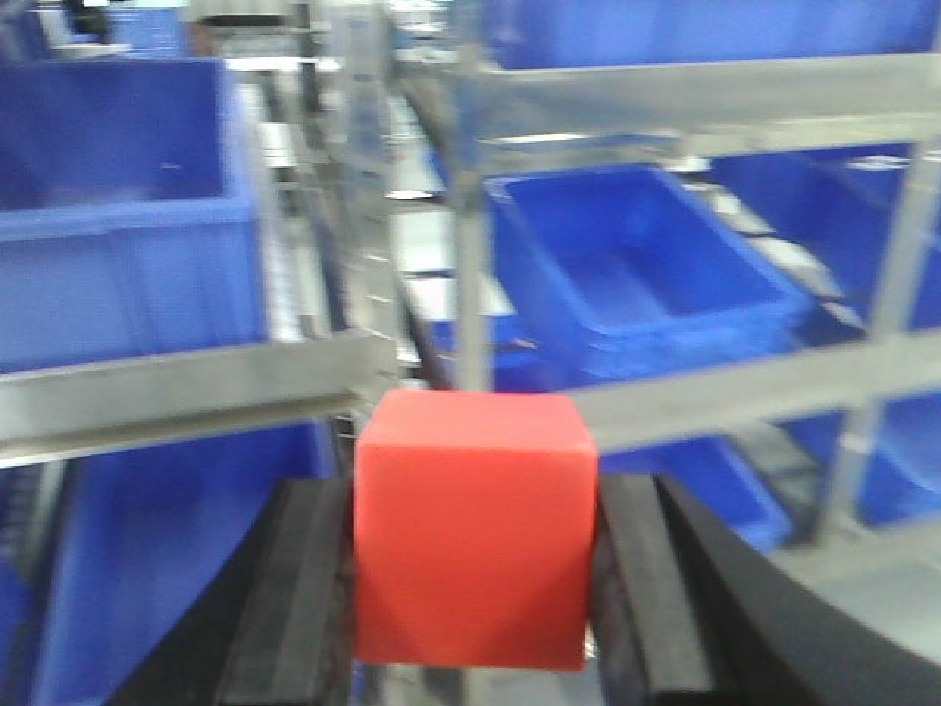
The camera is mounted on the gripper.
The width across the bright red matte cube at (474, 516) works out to 3.3 cm.
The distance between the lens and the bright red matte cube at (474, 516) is 9.9 cm.
